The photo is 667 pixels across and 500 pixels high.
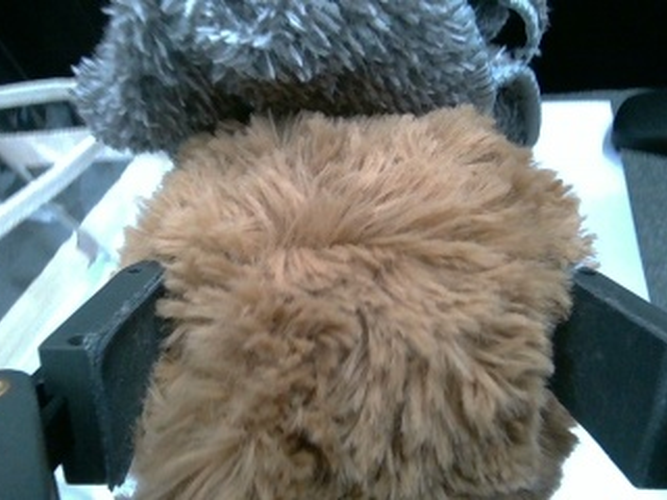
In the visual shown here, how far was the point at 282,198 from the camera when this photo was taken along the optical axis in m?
0.09

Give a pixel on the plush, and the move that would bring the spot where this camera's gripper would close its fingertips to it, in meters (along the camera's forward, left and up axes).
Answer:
(351,334), offset (-0.041, 0.002, -0.006)

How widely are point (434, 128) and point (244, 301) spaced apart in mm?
51

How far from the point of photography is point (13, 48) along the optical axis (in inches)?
70.60

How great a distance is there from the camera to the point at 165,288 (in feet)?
0.27

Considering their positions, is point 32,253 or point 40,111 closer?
point 40,111

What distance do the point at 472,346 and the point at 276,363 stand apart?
32 mm

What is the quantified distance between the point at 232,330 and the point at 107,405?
0.02m

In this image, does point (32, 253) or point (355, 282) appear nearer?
point (355, 282)

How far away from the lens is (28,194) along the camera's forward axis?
0.685 feet

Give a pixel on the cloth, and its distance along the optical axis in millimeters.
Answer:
(288, 63), 86 millimeters

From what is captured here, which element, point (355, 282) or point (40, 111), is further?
point (40, 111)

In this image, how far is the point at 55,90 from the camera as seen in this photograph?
0.29 meters

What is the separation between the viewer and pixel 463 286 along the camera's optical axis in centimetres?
7.8

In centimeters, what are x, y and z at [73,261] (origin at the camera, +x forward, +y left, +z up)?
(40.5, 23.9, -1.0)

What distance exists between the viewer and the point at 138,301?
7.4 centimetres

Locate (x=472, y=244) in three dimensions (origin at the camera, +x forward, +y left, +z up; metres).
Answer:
(0.080, -0.024, 0.001)

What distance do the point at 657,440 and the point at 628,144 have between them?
0.42 meters

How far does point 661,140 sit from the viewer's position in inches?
15.25
